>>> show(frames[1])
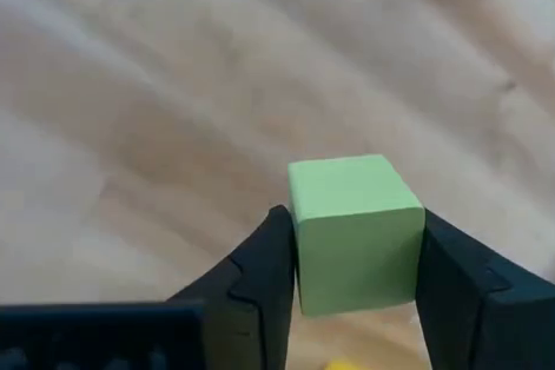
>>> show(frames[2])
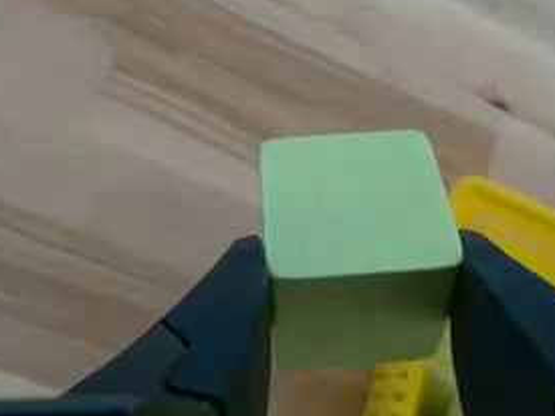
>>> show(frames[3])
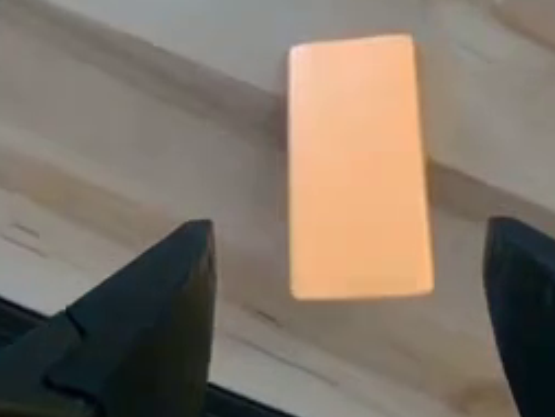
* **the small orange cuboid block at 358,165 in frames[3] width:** 3 cm.
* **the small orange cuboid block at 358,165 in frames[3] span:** 6 cm.
